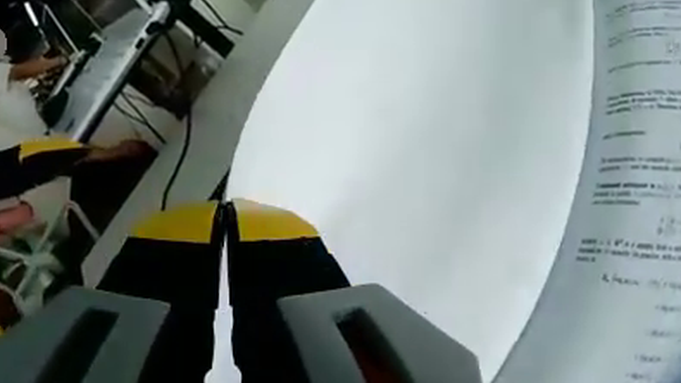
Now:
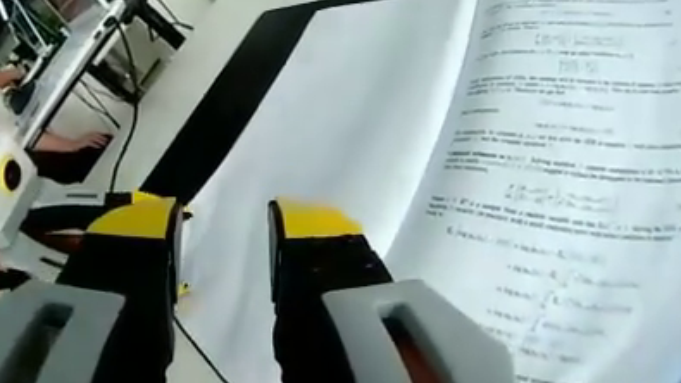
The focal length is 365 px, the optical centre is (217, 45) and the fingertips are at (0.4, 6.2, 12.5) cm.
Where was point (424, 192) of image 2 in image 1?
[574, 233]
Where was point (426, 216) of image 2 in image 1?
[578, 262]
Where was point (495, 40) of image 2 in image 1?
[627, 49]
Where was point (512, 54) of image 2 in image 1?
[649, 65]
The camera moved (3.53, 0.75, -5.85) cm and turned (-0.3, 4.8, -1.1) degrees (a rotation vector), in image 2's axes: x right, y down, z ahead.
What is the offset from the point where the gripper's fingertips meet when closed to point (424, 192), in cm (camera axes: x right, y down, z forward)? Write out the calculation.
Match in image 1: (574, 233)
Lens distortion: too large to triangulate
Depth ≈ 14.7 cm
Right of the camera ≈ 10.1 cm
Down from the camera ≈ 7.2 cm
Offset = (right, down, depth) - fingertips = (10.1, 7.2, 14.7) - (0.4, 6.2, 12.5) = (9.7, 1.0, 2.2) cm
Is that point where the fingertips would close? no
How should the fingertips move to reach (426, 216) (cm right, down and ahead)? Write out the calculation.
Match in image 1: (578, 262)
Lens distortion: too large to triangulate
Depth ≈ 13.7 cm
Right of the camera ≈ 9.8 cm
Down from the camera ≈ 8.0 cm
Offset = (right, down, depth) - fingertips = (9.8, 8.0, 13.7) - (0.4, 6.2, 12.5) = (9.4, 1.8, 1.2) cm
Is that point where the fingertips would close? no
